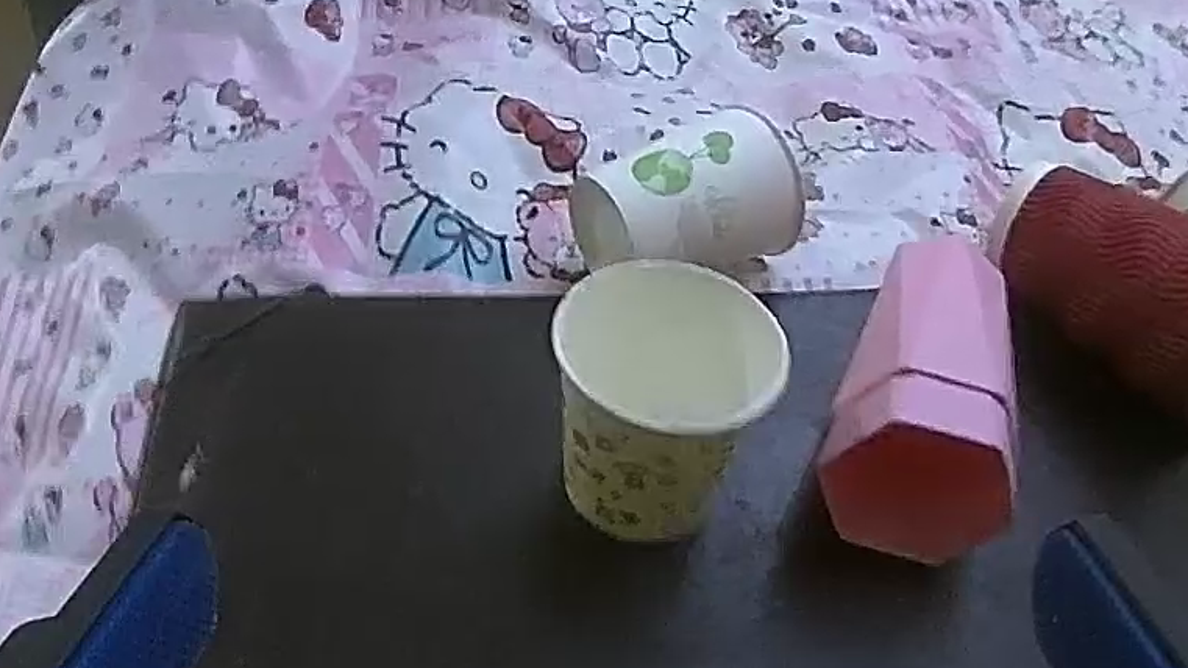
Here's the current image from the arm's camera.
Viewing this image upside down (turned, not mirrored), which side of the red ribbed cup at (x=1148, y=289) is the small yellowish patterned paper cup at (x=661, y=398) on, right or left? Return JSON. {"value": "right"}
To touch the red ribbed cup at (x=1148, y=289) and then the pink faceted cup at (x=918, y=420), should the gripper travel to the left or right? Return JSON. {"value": "left"}
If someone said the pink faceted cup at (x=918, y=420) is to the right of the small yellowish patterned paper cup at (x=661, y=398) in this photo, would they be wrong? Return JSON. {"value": "no"}
